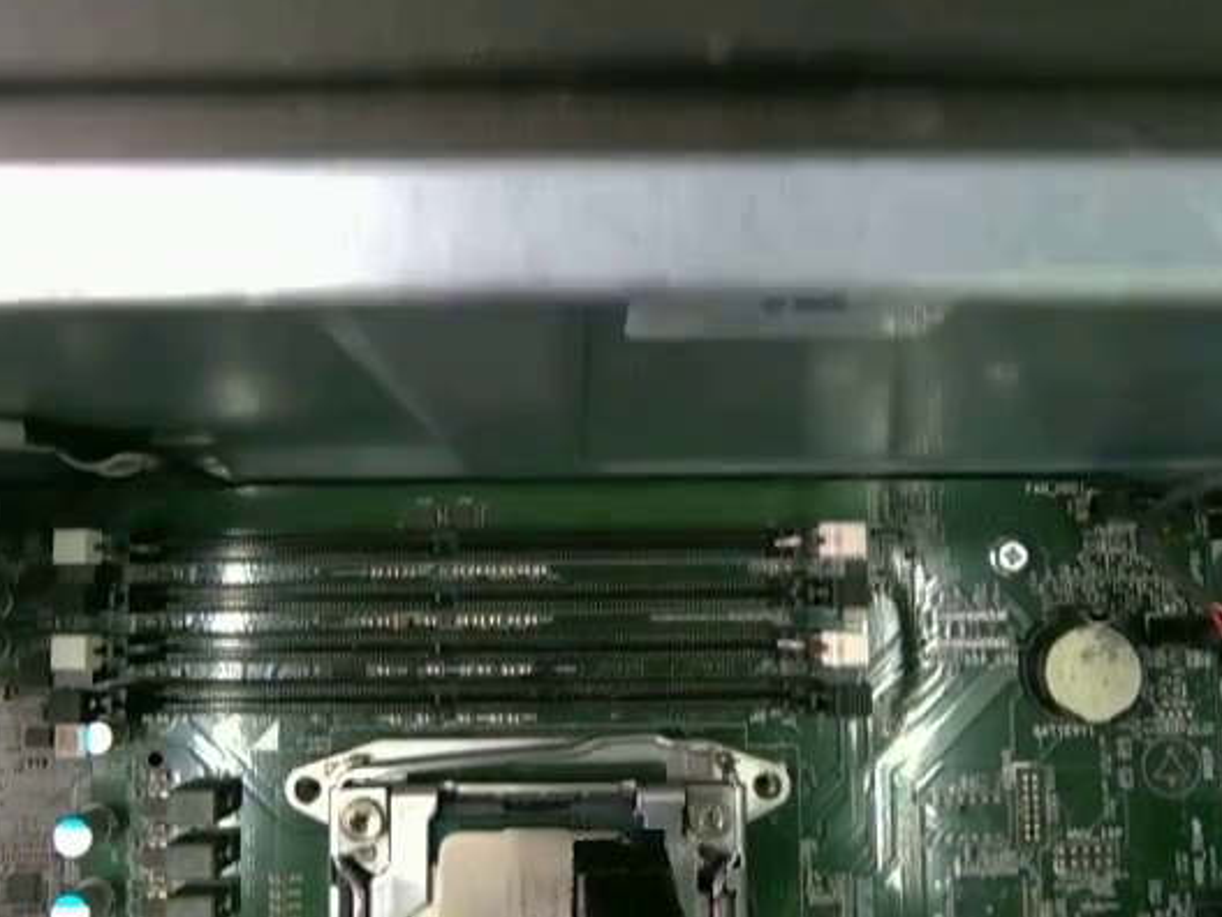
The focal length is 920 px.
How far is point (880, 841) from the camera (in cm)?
18.8
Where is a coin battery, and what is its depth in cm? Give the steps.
Pixel: (1088, 670)
Edges: (1032, 635), (1135, 703)
Span in the image = √((1135 - 1032)² + (703 - 635)²) = 123 px
Actual span ≈ 2.4 cm
Depth = focal length · actual span / span in the image = 920 · 2.4 / 123 = 18.0 cm
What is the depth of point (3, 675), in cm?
18.9
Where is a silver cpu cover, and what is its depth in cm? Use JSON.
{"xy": [531, 783], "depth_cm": 18.3}
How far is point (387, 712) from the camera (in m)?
0.19
